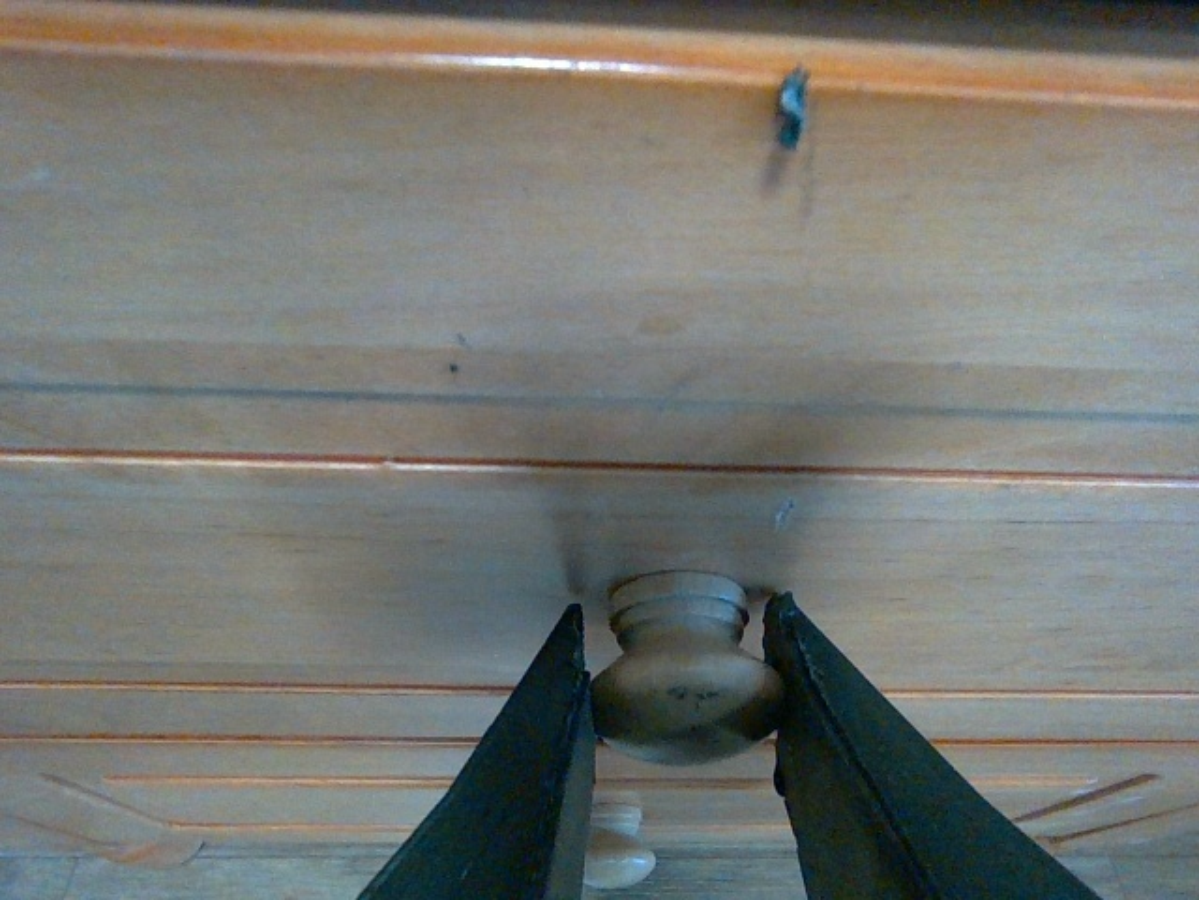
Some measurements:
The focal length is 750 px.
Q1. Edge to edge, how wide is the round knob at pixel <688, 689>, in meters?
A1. 0.019 m.

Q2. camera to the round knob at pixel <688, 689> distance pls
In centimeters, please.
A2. 8.2 cm.

